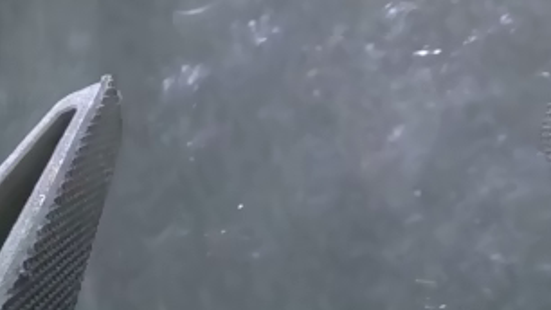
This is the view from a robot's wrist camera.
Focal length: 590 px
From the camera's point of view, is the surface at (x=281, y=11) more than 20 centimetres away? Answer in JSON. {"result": true}
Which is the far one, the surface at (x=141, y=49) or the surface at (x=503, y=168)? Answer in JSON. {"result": "surface at (x=141, y=49)"}
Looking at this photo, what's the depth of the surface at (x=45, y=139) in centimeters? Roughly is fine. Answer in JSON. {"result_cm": 11}
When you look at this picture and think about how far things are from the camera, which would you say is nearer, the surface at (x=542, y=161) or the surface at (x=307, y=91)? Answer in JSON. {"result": "surface at (x=542, y=161)"}
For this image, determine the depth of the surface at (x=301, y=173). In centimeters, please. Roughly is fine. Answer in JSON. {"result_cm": 25}
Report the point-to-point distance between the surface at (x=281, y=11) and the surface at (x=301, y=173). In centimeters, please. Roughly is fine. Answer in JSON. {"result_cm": 9}
